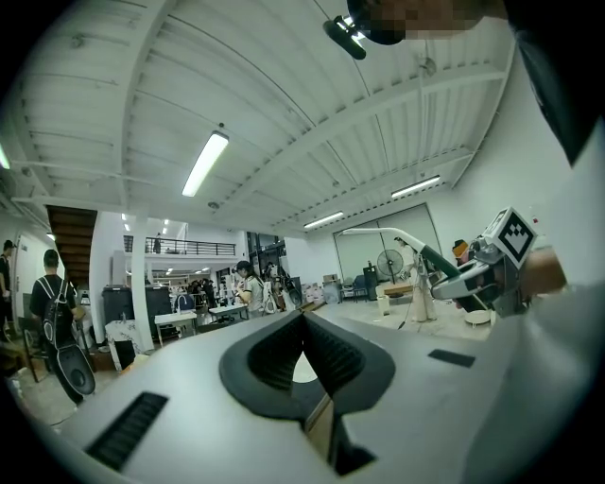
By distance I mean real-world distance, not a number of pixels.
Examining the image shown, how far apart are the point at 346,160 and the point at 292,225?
282.9cm

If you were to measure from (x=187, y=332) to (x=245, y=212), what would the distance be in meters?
3.041

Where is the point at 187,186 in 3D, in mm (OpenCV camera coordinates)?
(-1527, -740, 1558)

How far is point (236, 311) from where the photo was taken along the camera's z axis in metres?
2.604

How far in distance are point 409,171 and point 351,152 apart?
5.074 feet

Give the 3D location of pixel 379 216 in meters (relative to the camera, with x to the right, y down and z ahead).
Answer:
(2.579, -0.813, 4.336)

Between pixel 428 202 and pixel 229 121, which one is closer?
pixel 229 121

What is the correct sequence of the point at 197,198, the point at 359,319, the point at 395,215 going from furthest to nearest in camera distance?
the point at 395,215 → the point at 359,319 → the point at 197,198

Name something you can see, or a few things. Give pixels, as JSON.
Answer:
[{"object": "squeegee", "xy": [408, 238]}]

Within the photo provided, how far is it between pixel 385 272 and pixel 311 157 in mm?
3958

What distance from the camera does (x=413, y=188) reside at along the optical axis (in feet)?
8.253

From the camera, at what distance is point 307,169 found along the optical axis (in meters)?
2.266

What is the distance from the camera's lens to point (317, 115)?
1328mm

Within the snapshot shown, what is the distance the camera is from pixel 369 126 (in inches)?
59.01

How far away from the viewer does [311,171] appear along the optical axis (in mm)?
2332

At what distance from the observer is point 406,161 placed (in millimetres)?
2237

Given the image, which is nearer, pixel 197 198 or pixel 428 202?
pixel 197 198

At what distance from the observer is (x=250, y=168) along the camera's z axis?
2.003 meters
